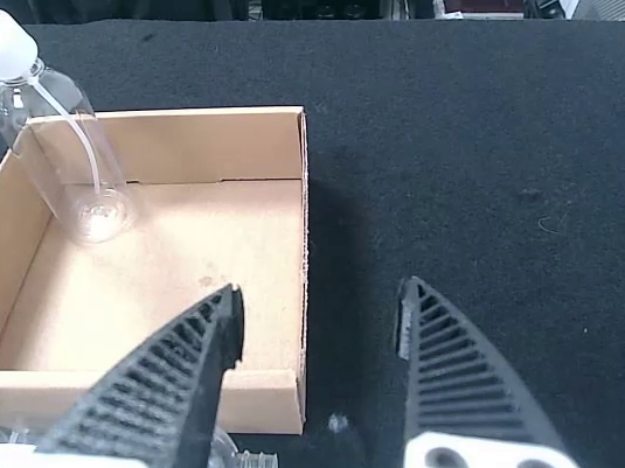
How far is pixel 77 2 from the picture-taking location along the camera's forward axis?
1.932 feet

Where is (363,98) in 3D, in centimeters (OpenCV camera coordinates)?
(3.2, -8.5, 33.0)

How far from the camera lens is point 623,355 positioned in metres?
0.229

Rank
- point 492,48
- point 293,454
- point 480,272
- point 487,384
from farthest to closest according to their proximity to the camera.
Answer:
point 492,48
point 480,272
point 293,454
point 487,384

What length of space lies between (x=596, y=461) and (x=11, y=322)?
0.254 metres

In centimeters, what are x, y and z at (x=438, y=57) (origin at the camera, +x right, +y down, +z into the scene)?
(8.3, -11.6, 35.0)

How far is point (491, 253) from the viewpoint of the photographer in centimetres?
26.0

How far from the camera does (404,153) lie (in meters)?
0.301

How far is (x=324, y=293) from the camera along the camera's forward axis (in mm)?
251

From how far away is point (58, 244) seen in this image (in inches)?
10.68

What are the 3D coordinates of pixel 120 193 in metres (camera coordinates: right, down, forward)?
(-0.096, -0.020, 0.259)

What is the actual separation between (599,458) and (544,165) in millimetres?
149

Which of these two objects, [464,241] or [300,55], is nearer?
[464,241]

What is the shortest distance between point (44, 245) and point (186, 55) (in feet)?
0.558

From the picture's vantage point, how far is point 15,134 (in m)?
0.216

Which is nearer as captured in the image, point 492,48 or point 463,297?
point 463,297

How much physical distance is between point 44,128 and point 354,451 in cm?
18.2

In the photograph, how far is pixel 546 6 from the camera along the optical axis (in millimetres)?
1036

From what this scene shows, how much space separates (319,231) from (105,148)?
0.111 metres

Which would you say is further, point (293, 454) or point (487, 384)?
point (293, 454)

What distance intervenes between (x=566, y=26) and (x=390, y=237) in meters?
0.217

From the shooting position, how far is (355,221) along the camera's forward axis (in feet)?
0.902

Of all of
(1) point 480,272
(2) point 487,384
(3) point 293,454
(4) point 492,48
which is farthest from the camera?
(4) point 492,48
